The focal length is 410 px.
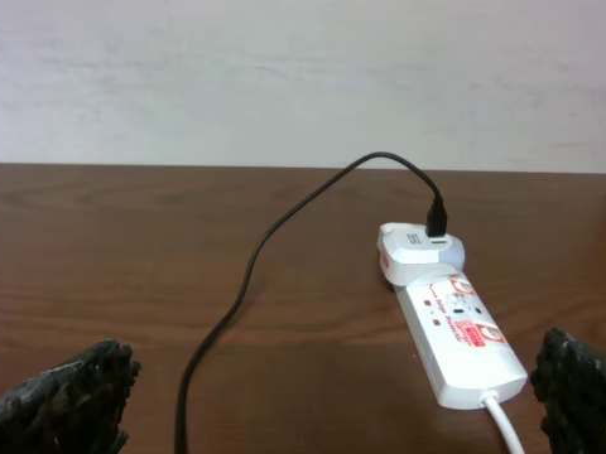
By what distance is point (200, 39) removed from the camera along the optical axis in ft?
1.718

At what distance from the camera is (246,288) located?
364 millimetres

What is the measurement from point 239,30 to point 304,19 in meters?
0.085

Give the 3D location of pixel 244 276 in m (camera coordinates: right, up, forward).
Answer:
(-0.051, -0.044, 0.366)

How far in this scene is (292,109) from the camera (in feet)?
1.886

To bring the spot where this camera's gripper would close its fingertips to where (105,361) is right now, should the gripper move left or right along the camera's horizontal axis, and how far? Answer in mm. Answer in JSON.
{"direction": "left", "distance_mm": 46}

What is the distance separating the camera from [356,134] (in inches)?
23.59

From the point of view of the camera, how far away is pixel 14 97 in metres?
0.545

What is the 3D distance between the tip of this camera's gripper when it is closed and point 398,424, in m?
0.201

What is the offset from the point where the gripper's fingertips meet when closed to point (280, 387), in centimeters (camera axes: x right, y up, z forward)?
(-1.9, -7.7, 19.1)

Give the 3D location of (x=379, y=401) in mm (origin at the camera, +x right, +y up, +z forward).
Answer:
(52, -119, 276)

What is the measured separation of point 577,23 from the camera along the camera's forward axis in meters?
0.533

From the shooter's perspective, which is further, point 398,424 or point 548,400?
point 398,424

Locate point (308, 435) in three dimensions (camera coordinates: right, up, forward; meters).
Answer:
(0.004, -0.131, 0.256)

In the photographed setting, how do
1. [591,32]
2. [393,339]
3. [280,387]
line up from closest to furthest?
[280,387] → [393,339] → [591,32]

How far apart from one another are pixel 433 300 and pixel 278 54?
1.253 ft

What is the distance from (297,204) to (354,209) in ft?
0.246

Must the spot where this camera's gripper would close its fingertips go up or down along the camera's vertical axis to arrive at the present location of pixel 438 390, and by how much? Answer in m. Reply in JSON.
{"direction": "down", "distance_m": 0.078}

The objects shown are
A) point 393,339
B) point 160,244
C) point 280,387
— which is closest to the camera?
point 280,387

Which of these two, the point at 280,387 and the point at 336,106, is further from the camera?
the point at 336,106

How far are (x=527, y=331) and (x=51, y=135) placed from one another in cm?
62.2

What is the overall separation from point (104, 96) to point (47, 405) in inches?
22.21

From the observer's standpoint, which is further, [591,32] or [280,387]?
[591,32]

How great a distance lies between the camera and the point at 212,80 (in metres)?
0.549

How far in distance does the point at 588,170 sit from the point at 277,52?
1.754 feet

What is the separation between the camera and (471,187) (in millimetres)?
582

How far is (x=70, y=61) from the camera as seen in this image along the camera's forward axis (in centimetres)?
52.7
